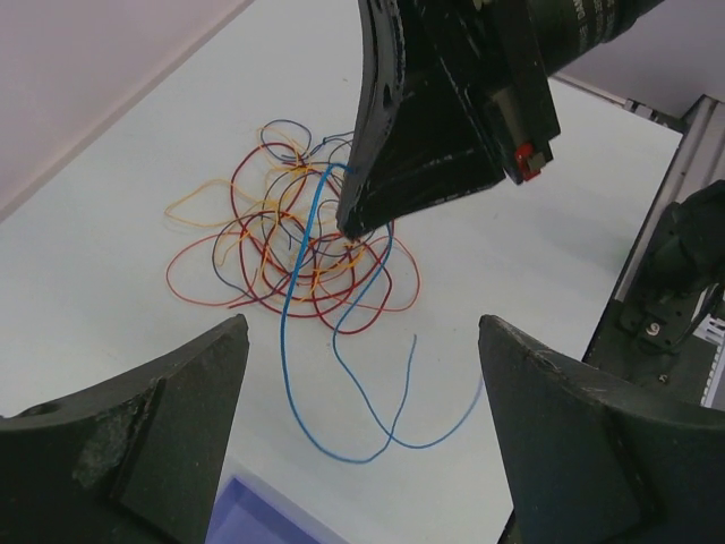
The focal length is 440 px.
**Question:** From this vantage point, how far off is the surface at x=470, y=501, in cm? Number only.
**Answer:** 43.3

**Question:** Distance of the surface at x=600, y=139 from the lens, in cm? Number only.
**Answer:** 61.9

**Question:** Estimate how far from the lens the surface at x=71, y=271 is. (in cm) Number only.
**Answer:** 54.0

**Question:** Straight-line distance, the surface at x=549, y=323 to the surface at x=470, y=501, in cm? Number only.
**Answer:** 21.3

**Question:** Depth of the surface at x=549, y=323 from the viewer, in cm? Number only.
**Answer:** 50.9

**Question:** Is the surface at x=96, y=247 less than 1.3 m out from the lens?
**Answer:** Yes

